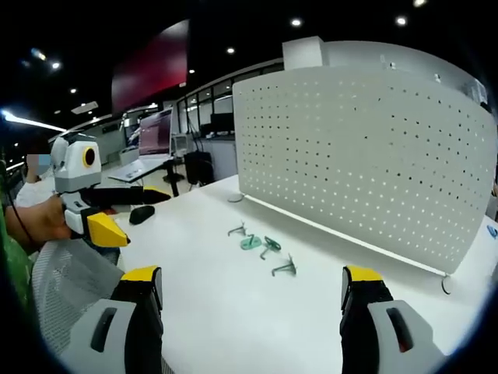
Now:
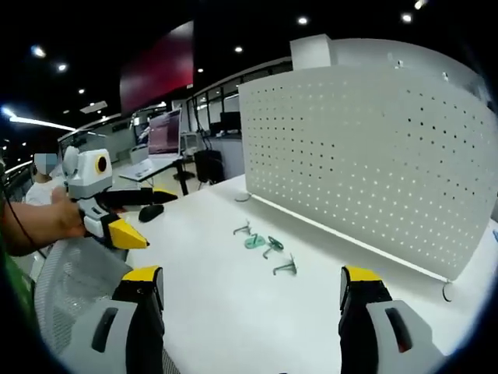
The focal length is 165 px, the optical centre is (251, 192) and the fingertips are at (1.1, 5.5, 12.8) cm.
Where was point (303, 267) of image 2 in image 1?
[302, 267]
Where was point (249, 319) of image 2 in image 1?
[248, 323]
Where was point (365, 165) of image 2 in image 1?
[362, 163]
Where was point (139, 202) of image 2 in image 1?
[129, 202]
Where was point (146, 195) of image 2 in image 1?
[136, 195]
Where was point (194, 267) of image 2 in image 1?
[188, 269]
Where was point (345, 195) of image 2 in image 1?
[341, 193]
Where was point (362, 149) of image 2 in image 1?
[358, 147]
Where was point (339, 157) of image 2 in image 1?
[335, 155]
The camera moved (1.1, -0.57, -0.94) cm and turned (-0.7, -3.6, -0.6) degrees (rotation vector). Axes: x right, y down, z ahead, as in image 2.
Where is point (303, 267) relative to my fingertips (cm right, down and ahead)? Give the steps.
Match in image 1: (302, 267)
Lens distortion: too large to triangulate
Estimated depth ~ 28.0 cm
Right of the camera ~ 9.9 cm
Down from the camera ~ 14.3 cm
Offset = (right, down, depth) - fingertips = (9.9, 14.3, 28.0) - (1.1, 5.5, 12.8) = (8.8, 8.8, 15.2) cm
Between the fingers? no
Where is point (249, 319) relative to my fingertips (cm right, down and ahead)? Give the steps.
Match in image 1: (248, 323)
Lens distortion: too large to triangulate
Estimated depth ~ 19.4 cm
Right of the camera ~ -0.3 cm
Down from the camera ~ 19.1 cm
Offset = (right, down, depth) - fingertips = (-0.3, 19.1, 19.4) - (1.1, 5.5, 12.8) = (-1.4, 13.6, 6.6) cm
Between the fingers? no
